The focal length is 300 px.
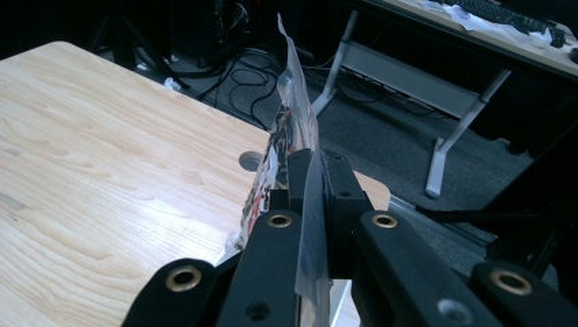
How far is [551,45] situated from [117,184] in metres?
1.284

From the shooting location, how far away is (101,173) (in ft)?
1.495

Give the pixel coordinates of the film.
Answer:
[300,136]

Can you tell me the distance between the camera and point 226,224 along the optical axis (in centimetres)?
44.0

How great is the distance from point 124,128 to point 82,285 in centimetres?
27.5

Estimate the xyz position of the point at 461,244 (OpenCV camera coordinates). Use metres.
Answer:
(0.730, 0.343, 1.243)

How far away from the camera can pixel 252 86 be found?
67.89 inches

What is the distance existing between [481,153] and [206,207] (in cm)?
178.1

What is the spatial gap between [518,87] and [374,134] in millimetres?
779

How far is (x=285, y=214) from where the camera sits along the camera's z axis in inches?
2.94

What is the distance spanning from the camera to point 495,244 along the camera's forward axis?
122.0cm

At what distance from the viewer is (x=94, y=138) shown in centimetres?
49.9

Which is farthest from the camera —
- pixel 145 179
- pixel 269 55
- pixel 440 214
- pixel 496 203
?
pixel 269 55

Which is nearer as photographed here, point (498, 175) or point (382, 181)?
point (382, 181)

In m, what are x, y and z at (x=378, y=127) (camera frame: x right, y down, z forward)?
(0.513, -0.206, 1.693)

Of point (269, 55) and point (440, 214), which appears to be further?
point (269, 55)

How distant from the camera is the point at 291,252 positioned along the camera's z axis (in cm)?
6.2

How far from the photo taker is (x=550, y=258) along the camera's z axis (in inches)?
40.41
